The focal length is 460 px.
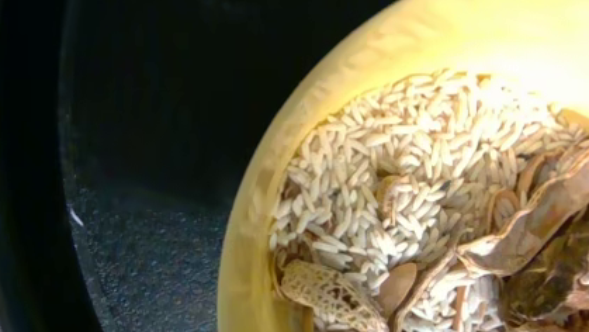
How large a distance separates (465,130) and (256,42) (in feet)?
0.191

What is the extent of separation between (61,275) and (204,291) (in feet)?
0.128

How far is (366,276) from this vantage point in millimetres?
111

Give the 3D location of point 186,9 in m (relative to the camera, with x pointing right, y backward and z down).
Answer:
(-0.029, -0.121, -0.041)

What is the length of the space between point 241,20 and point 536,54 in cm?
7.2

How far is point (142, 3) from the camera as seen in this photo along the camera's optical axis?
0.392ft

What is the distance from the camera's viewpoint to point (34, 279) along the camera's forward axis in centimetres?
11.1

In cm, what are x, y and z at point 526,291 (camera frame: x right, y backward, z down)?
(5.8, -11.5, 3.2)

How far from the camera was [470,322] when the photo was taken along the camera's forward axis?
0.114 m

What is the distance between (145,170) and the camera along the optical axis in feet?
0.407

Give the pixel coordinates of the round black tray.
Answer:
(24, 152)

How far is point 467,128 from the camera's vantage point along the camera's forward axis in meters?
0.113

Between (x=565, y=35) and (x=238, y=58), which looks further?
(x=238, y=58)

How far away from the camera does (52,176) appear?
4.65 inches

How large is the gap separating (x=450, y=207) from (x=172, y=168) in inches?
2.90

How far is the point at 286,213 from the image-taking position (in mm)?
106
